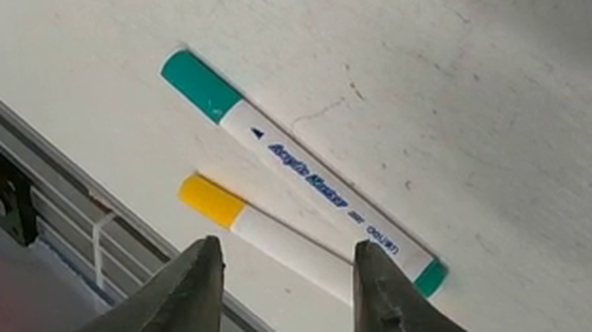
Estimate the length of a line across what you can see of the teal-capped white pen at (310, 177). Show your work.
Real size ≈ 12.1 cm
Endpoints: (171, 59), (437, 285)
Size in pixels = √((437 − 171)² + (285 − 59)²) = 349 px
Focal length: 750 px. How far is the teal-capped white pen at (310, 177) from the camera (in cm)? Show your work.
Depth = focal length × real size ÷ size in pixels = 750 × 12.1 ÷ 349 = 26.0 cm
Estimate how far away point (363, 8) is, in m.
0.207
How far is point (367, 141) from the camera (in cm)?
23.4
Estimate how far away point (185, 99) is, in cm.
28.8
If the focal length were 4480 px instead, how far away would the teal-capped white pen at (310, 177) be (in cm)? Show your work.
Depth = focal length × real size ÷ size in pixels = 4480 × 12.1 ÷ 349 = 155.3 cm
